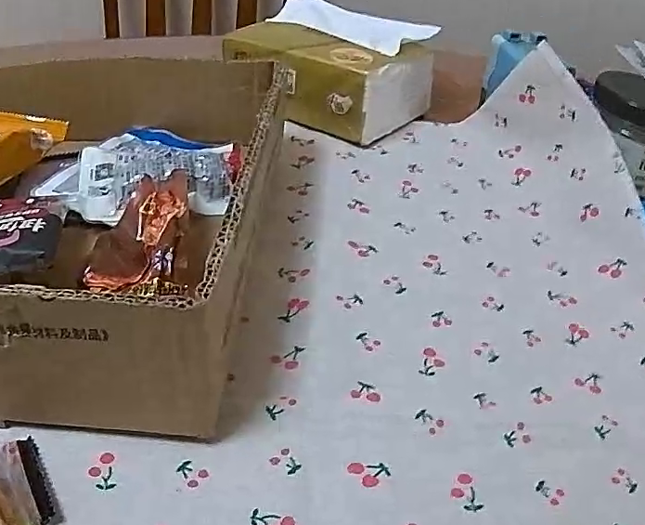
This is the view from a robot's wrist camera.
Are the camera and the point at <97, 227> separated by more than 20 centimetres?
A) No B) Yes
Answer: B
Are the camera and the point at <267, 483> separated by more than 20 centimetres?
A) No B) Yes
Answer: B
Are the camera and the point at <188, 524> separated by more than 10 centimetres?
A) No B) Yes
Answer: B
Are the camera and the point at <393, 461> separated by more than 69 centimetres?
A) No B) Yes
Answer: A
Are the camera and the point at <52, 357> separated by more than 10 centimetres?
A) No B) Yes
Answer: B
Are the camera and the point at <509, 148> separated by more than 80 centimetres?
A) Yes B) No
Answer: B
